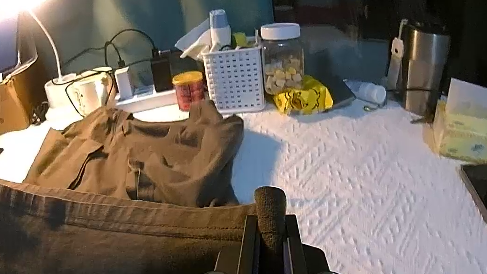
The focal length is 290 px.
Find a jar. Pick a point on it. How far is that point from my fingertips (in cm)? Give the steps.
Where the fingertips would meet: pixel (272, 226), depth ≈ 12.9 cm
Jar: pixel (282, 59), depth ≈ 44.5 cm
Forward = object depth - fingertip depth = 44.5 - 12.9 = 31.6 cm
Right of the fingertips ≈ 1.8 cm
Down from the fingertips ≈ -17.7 cm
Straight-line distance = √(forward² + right² + down²) = √(31.6² + 1.8² + (-17.7)²) = 36.3 cm
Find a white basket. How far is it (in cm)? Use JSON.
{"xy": [233, 80], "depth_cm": 46.3}
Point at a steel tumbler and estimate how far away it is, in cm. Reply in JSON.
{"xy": [424, 66], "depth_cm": 40.7}
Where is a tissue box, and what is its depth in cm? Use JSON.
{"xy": [473, 132], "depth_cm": 31.3}
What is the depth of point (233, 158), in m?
0.381
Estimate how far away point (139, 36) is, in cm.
49.7
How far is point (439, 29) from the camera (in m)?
0.367
